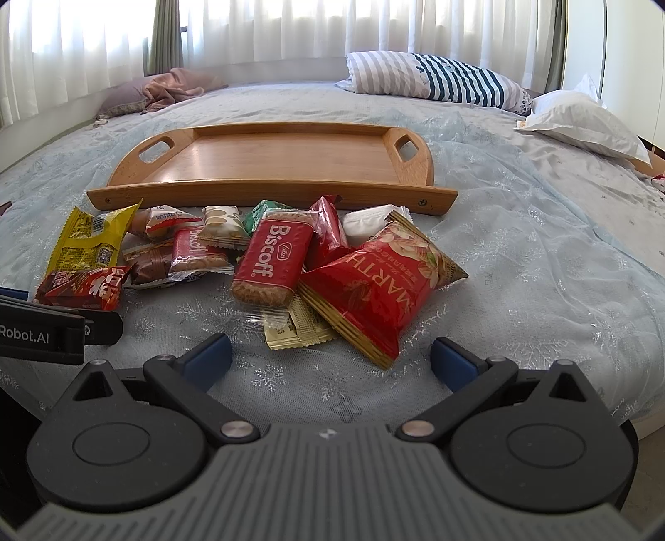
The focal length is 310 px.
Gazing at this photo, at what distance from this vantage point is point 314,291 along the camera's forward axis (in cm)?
15.7

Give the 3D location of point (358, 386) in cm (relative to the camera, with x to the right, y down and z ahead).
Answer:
(1.3, 5.4, 13.0)

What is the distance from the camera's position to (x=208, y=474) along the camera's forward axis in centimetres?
4.2

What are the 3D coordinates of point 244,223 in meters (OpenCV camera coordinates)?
(-0.058, -0.029, 0.209)

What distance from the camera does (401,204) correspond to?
258 millimetres

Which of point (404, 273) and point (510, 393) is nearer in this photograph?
point (510, 393)

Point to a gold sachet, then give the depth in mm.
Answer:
(296, 328), 149 mm

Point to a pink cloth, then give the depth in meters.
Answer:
(174, 85), 1.086 meters

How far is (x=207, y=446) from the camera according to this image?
0.168 ft

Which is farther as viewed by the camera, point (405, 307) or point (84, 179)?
point (84, 179)

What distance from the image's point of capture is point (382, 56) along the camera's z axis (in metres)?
1.144

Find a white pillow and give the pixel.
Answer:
[577, 120]

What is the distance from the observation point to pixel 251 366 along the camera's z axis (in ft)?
0.449

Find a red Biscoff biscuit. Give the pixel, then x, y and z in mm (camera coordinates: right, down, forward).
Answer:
[272,259], at (-30, -3, 168)

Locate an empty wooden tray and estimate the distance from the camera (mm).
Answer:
(282, 158), 353 mm

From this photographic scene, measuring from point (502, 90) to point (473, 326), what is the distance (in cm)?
143.9

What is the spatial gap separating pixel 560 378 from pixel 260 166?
331 millimetres

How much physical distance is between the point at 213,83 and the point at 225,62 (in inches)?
8.96

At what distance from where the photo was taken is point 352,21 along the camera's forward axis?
1291 millimetres

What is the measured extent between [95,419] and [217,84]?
5.848 ft

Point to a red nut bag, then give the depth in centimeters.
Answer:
[374,283], 14.3 centimeters

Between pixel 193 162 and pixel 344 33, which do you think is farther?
pixel 344 33

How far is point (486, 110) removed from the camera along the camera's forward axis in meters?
1.043
